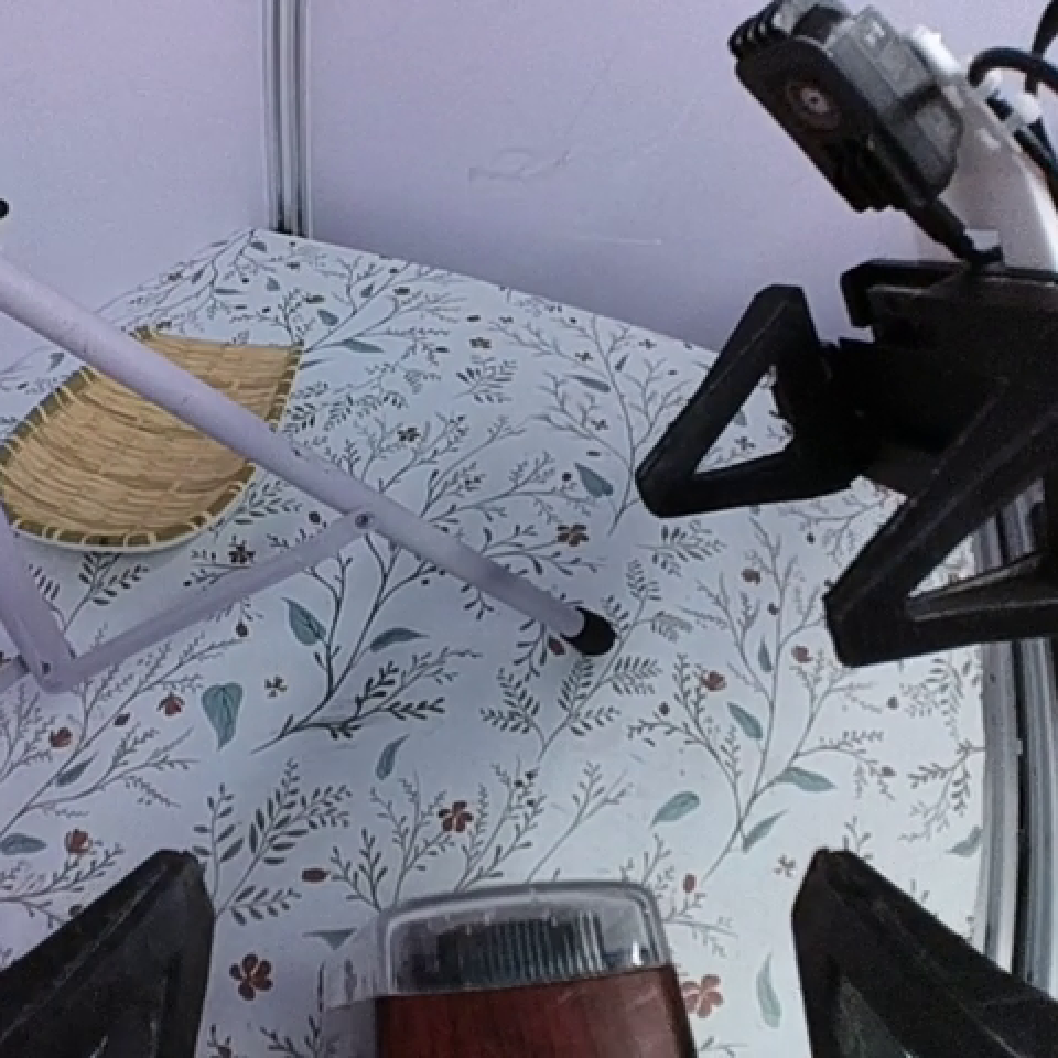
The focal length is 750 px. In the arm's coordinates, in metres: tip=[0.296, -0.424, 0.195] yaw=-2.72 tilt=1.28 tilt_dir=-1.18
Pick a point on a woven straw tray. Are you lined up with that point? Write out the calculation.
Woven straw tray: at (98, 472)
Where the gripper would land, going straight down: (503, 900)
Error right in the picture ≈ -0.225 m
Error up in the picture ≈ 0.284 m
Picture right, in the arm's axes = (cos(yaw), sin(yaw)) = (cos(-2.72), sin(-2.72)) = (-0.912, -0.409)
Picture up, in the arm's axes = (-sin(yaw), cos(yaw)) = (0.409, -0.912)
Move = error right · picture right + error up · picture up = -0.225 · (-0.912, -0.409) + 0.284 · (0.409, -0.912) = (0.321, -0.167) m
New position = tip + move = (0.296, -0.424) + (0.321, -0.167) = (0.617, -0.591) m
Distance to move = √(0.321² + (-0.167)²) = 0.362 m
Lined up (within 0.02 m)? 0.362 ≥ 0.02, so no
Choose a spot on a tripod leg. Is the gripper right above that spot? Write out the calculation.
Tripod leg: at (14, 292)
Where the gripper would land, going straight down: (503, 900)
Error right in the picture ≈ -0.130 m
Error up in the picture ≈ 0.123 m
Picture right, in the arm's axes = (cos(yaw), sin(yaw)) = (cos(-2.72), sin(-2.72)) = (-0.912, -0.409)
Picture up, in the arm's axes = (-sin(yaw), cos(yaw)) = (0.409, -0.912)
Move = error right · picture right + error up · picture up = -0.130 · (-0.912, -0.409) + 0.123 · (0.409, -0.912) = (0.169, -0.059) m
New position = tip + move = (0.296, -0.424) + (0.169, -0.059) = (0.465, -0.483) m
Distance to move = √(0.169² + (-0.059)²) = 0.179 m
Lined up (within 0.02 m)? 0.179 ≥ 0.02, so no
